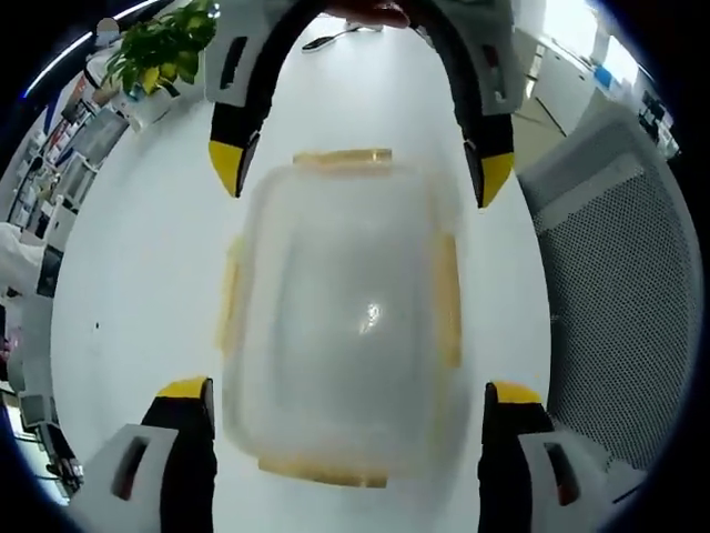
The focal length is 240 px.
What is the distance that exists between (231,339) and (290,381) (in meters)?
0.063

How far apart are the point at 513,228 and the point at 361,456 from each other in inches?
9.27

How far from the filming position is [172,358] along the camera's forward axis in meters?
0.175

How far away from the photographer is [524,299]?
0.528 feet

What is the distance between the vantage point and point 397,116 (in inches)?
9.44

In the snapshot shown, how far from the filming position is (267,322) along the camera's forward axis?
0.177 m

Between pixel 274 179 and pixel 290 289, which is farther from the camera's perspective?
pixel 274 179

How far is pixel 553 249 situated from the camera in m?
0.178

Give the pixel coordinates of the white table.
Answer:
[143,277]

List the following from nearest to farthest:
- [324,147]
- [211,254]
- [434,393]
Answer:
[434,393] → [211,254] → [324,147]

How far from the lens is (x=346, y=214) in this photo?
20.0 cm

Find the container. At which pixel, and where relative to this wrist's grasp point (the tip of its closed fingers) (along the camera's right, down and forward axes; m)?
(345,321), offset (-0.002, -0.016, 0.048)

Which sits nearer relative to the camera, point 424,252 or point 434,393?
point 434,393

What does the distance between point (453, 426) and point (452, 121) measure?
0.325m

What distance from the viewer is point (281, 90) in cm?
29.7

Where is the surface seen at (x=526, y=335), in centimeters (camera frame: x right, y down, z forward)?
(14.5, 5.1, 15.2)

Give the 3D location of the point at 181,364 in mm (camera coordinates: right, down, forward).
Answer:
(-167, 88, 172)

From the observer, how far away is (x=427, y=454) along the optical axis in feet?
0.437

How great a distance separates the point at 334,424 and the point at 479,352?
122 mm
